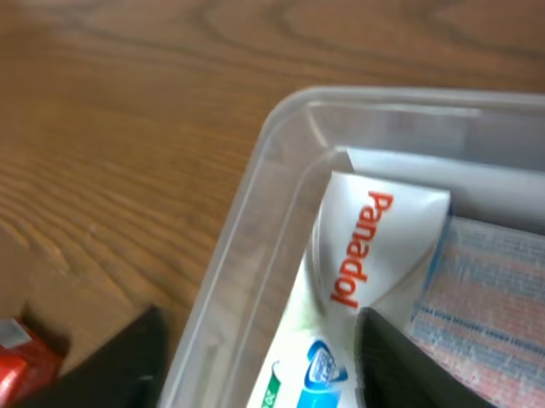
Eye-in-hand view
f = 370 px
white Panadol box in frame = Yes
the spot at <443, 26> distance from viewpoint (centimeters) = 23.2
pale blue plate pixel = Not in frame
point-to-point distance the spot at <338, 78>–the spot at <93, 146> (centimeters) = 22.5
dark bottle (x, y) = No dark bottle visible
